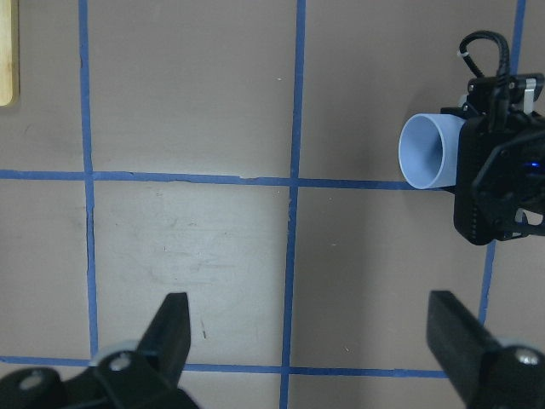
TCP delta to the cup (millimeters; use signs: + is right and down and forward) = 141, -38, 280
